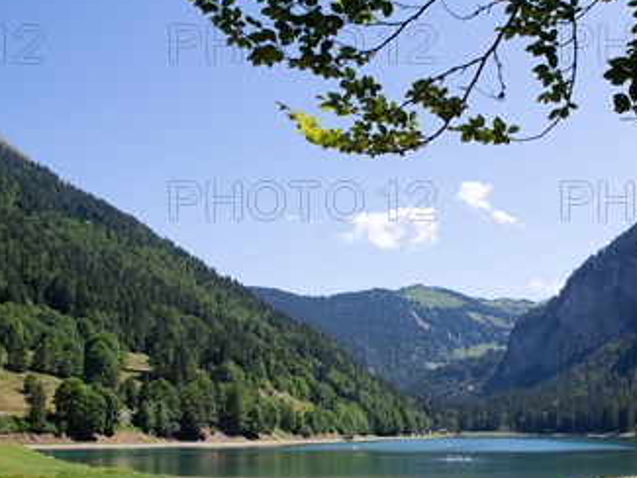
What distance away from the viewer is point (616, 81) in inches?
184

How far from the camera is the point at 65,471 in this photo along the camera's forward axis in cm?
6304

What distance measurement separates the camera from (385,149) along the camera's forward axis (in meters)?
5.88

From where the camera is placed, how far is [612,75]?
15.4 ft
